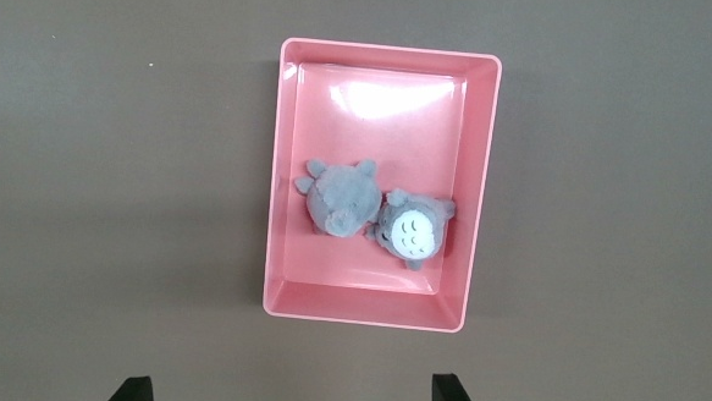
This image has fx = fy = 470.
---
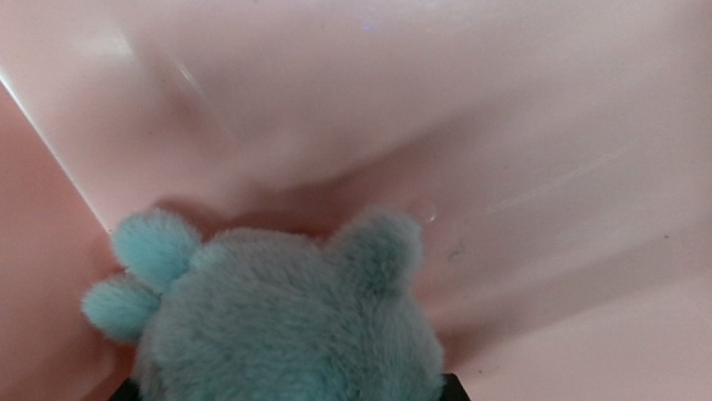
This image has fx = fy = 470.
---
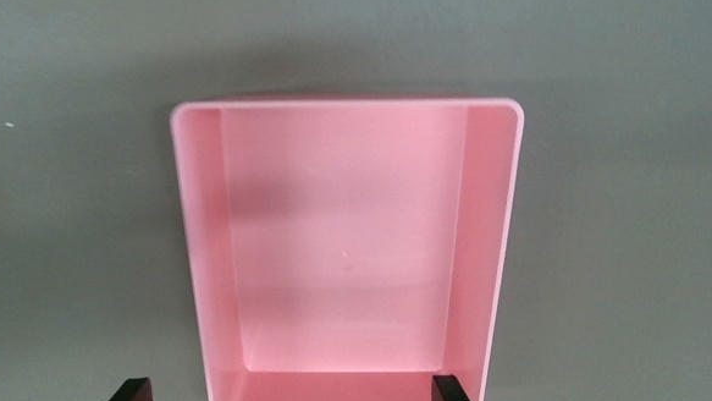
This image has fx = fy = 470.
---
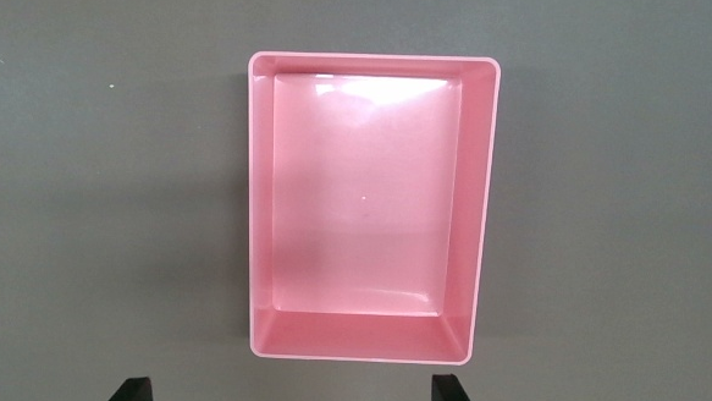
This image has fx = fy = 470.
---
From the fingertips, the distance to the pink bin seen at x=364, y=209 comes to 423 mm.
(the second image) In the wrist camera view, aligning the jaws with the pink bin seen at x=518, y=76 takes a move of 66 mm right and 101 mm up.
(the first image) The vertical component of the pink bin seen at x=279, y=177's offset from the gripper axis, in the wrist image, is 52 mm up.
